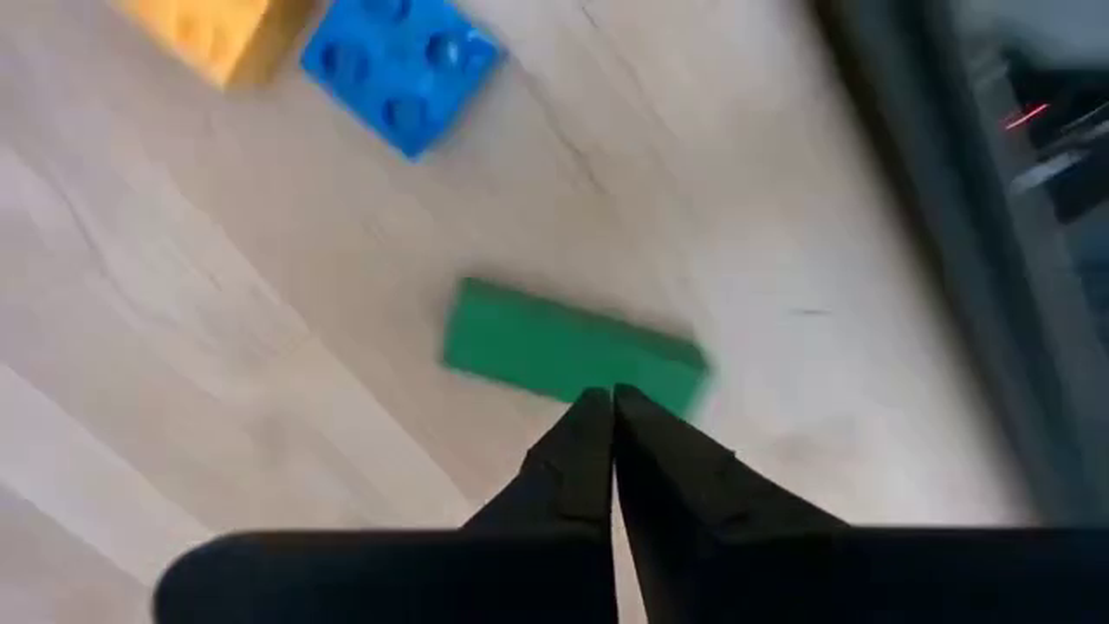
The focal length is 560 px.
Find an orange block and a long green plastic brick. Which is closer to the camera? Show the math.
Orange block: at (229, 35), depth ≈ 11.7 cm
Long green plastic brick: at (525, 340), depth ≈ 15.5 cm
Depths: 11.7 < 15.5
Closer: orange block
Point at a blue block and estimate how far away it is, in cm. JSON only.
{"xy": [399, 58], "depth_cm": 11.7}
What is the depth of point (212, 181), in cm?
15.0
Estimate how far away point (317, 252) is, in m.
0.158
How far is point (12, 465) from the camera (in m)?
0.199
